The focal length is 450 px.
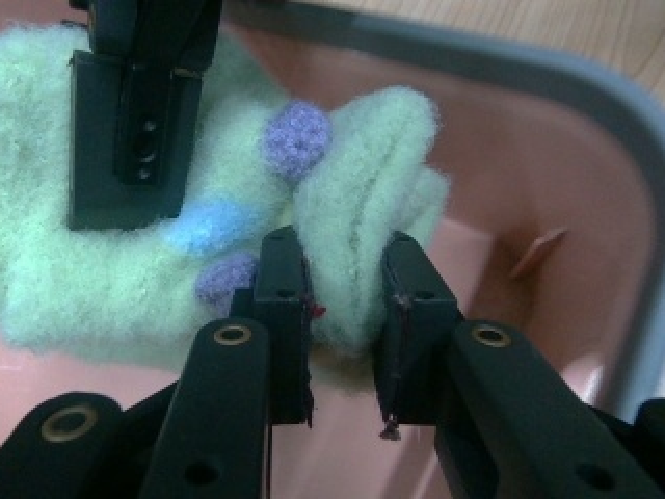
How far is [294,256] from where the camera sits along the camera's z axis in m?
0.087

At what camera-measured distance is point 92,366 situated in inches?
7.30

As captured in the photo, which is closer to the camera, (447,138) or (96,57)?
(96,57)

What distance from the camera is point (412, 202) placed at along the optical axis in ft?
0.328

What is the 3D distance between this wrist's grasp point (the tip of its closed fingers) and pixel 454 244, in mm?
83

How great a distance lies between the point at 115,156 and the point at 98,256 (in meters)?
0.020

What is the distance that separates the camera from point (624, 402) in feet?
0.288

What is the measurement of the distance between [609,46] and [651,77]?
0.022 m

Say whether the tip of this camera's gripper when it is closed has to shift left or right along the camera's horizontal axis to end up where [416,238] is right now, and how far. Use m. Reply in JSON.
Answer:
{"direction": "right", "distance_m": 0.019}

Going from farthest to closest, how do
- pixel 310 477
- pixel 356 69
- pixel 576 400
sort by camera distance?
pixel 310 477 > pixel 356 69 > pixel 576 400

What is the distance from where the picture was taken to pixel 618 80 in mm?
99

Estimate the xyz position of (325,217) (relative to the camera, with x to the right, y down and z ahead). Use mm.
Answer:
(-2, -6, 91)

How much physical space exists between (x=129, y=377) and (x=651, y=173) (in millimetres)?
186

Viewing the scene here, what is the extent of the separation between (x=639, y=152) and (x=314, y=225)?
7.0cm

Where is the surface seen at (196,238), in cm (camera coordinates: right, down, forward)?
(-2.7, -0.2, 8.7)

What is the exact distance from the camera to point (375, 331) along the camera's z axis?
0.089 metres

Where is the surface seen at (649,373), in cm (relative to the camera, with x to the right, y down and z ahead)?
(5.7, 2.2, 8.7)

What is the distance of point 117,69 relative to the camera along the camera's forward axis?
6.8 centimetres

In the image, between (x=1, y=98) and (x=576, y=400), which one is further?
(x=1, y=98)

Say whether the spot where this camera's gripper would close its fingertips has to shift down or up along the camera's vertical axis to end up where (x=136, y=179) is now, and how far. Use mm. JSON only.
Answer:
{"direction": "up", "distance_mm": 20}

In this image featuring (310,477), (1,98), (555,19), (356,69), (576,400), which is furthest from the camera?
(555,19)

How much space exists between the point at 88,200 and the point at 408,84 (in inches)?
3.58

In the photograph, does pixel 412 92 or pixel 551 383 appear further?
pixel 412 92

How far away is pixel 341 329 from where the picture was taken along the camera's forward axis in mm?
88

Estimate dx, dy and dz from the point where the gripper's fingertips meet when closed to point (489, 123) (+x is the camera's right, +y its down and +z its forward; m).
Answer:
(0.043, -0.042, 0.014)

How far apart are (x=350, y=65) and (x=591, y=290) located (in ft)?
0.293

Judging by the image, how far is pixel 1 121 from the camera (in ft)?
0.273
